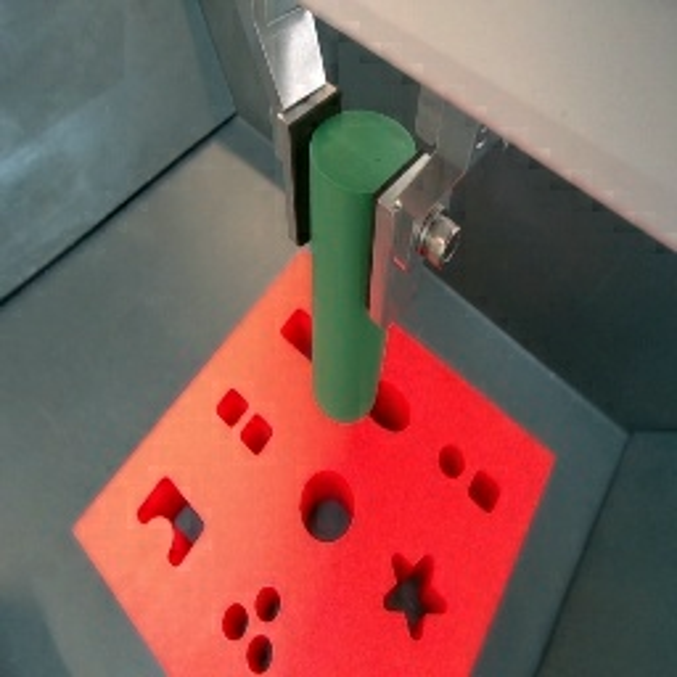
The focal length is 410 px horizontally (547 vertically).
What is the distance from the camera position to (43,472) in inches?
12.99

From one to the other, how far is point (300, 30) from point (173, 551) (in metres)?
0.24

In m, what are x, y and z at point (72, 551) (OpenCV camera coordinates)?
(-0.193, 0.120, 0.306)

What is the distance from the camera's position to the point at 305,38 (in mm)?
129

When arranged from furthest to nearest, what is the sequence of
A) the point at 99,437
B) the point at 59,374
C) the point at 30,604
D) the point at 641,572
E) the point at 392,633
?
the point at 59,374, the point at 99,437, the point at 30,604, the point at 641,572, the point at 392,633

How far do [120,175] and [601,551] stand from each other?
1.678 ft

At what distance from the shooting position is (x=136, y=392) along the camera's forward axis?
1.178ft

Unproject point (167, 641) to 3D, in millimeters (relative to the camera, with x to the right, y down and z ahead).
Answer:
(-95, 132, 238)

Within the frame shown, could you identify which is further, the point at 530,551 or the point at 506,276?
the point at 506,276

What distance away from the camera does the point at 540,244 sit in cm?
32.5

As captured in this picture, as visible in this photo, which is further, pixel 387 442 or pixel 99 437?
pixel 99 437

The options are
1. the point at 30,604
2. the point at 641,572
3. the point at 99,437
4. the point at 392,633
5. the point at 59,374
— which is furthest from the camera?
the point at 59,374

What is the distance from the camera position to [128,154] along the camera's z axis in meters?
0.45

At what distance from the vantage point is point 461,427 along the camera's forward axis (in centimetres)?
29.1

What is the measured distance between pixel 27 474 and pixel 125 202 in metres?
0.23

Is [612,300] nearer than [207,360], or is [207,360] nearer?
[612,300]

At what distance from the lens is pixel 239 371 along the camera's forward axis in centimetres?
30.9

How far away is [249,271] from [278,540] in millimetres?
217

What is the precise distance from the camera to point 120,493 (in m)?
0.27

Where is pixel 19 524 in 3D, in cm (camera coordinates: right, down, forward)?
(-23.9, 10.7, 31.4)

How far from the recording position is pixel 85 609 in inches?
11.40

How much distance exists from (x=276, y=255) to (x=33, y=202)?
0.24 meters

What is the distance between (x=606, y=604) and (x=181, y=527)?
0.974 ft
